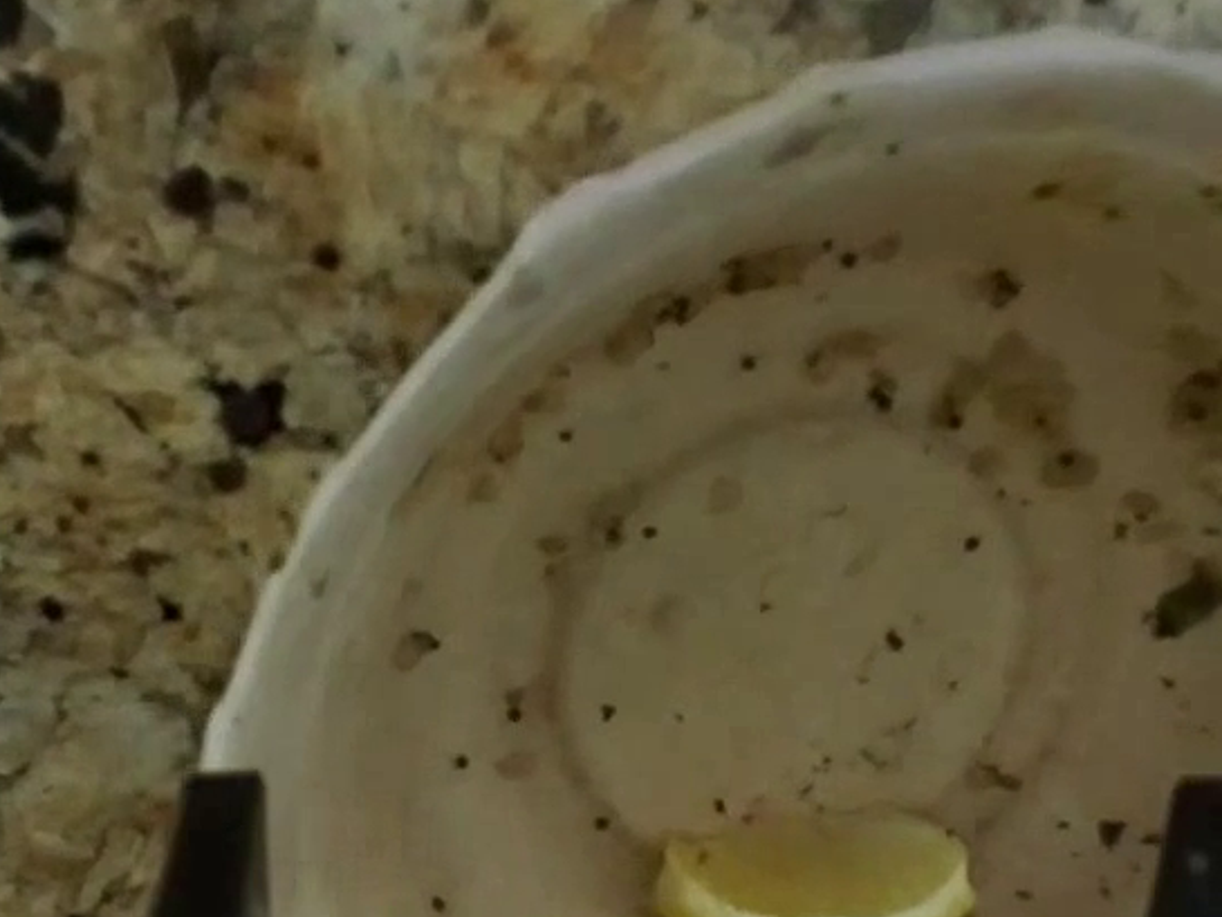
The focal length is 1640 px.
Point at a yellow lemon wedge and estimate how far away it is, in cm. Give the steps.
Position in the image: (835, 886)
Edge pixels: (656, 904), (969, 876)
Size in pixels = √((969 − 656)² + (904 − 876)²) = 314 px
Real size ≈ 5.5 cm
Depth = focal length × real size / size in pixels = 1640 × 5.5 / 314 = 28.7 cm
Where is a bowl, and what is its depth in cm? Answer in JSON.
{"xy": [985, 460], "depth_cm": 27.3}
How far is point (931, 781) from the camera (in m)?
0.30
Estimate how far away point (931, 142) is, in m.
0.20
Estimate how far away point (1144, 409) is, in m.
0.26
